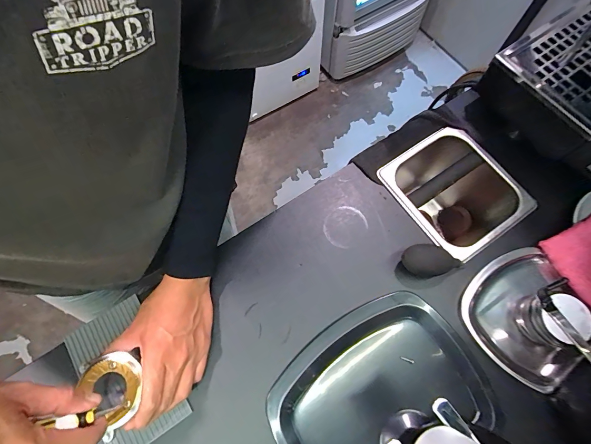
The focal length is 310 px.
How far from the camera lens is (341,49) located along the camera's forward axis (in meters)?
1.507

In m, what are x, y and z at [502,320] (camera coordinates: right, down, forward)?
(0.284, 0.134, 0.424)

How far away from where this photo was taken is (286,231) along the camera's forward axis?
0.439 metres

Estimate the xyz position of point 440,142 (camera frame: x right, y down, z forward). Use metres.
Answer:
(0.256, -0.141, 0.548)

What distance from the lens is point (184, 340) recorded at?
0.346 metres

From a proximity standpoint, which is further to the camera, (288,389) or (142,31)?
(288,389)

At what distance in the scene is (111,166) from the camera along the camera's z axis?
0.254 meters

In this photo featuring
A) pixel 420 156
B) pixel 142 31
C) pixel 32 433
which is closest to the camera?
pixel 142 31

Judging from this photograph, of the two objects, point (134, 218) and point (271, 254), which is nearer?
point (134, 218)

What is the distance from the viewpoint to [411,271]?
0.407 meters

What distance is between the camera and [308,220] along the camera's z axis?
0.448 m

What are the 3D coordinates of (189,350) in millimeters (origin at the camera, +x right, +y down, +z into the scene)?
(-118, 144, 347)

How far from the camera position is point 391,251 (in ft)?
1.405

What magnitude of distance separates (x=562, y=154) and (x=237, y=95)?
19.29 inches

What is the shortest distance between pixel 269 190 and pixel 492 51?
1.218 metres

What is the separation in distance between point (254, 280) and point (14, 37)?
0.324m

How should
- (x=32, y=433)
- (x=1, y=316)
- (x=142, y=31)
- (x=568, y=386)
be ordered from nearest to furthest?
(x=142, y=31)
(x=32, y=433)
(x=568, y=386)
(x=1, y=316)

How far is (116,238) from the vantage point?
0.295m

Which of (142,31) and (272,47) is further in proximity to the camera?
(272,47)

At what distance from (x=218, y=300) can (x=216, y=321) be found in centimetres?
2.7

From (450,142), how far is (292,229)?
315mm

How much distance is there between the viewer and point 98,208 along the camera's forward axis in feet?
0.886

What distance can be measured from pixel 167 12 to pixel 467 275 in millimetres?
422
